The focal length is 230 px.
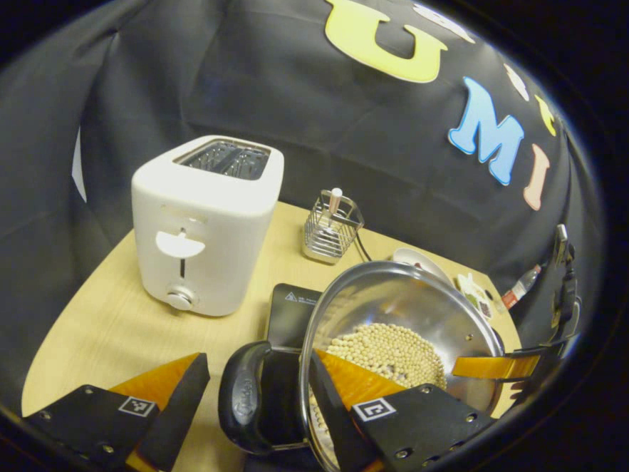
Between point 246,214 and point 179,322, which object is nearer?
point 246,214

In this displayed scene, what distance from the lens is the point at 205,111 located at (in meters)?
0.397

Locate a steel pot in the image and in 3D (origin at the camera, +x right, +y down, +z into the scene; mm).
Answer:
[412, 304], at (129, 94, 260)

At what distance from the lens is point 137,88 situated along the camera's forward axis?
0.297 m

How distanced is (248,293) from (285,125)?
408 millimetres

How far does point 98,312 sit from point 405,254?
0.598 meters

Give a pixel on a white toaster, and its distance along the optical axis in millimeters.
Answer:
(205, 225), 149 millimeters

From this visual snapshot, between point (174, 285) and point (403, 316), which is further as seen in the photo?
point (403, 316)

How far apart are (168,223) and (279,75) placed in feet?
1.489

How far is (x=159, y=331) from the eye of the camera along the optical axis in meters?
0.182

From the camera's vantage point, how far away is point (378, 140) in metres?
0.504

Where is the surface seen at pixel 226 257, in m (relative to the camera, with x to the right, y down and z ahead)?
(-0.070, 0.019, 0.172)

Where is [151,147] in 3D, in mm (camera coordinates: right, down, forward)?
(-377, -256, 407)

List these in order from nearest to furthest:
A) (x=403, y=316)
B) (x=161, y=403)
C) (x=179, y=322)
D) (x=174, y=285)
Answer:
(x=161, y=403) → (x=174, y=285) → (x=179, y=322) → (x=403, y=316)

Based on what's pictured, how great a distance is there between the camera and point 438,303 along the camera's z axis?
261 mm

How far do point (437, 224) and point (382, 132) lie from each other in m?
0.379

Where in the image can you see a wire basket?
(332,229)

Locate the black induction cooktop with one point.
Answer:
[290,304]

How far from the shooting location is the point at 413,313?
263 millimetres

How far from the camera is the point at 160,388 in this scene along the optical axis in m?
0.068

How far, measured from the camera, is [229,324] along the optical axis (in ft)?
0.766
